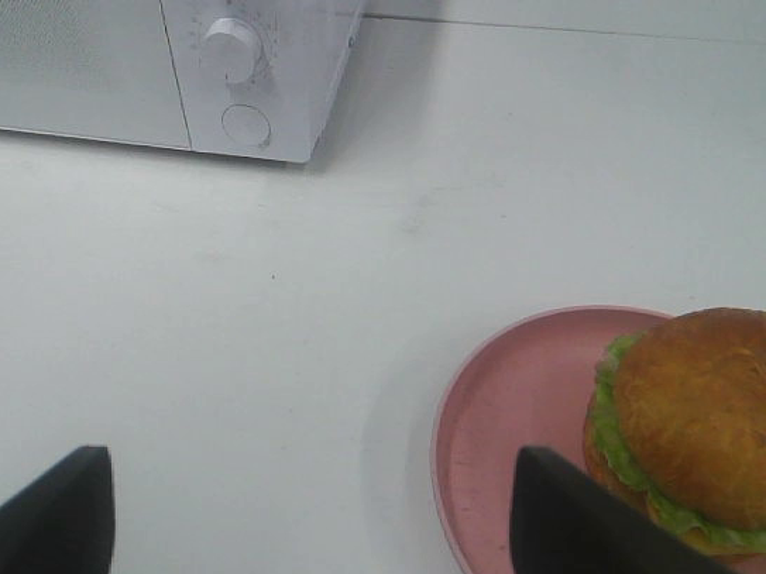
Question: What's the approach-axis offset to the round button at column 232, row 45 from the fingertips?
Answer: 369mm.

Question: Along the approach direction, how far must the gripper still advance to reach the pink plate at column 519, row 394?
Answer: 254mm.

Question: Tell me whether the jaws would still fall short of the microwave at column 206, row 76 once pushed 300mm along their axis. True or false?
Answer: True.

